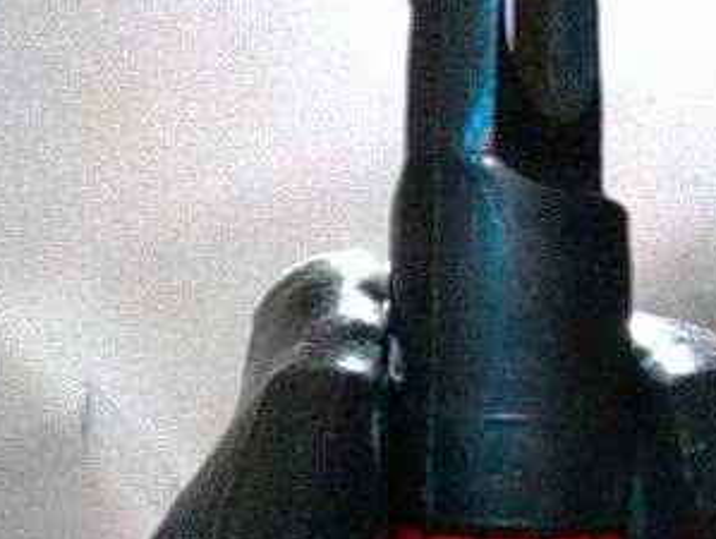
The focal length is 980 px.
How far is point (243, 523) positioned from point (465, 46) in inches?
1.57

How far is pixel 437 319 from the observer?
0.079 m

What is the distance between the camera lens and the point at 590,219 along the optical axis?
0.077 metres

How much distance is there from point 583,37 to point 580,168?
0.034 ft

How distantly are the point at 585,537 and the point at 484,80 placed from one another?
0.120ft

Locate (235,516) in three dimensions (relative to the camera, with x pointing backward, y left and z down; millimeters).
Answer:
(-64, 8, 16)

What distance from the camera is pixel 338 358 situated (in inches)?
2.94

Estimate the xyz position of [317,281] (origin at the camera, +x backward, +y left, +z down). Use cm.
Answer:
(-8.9, 0.4, 0.1)

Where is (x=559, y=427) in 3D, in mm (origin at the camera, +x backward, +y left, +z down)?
(-75, -16, 12)

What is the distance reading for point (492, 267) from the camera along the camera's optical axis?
77 millimetres

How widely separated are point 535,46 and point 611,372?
2.6 centimetres

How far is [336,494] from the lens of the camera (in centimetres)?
6.5

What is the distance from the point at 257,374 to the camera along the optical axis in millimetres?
78

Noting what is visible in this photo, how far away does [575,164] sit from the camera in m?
0.077

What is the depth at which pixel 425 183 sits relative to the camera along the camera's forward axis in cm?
8.0

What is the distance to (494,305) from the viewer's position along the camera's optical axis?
7.7 centimetres
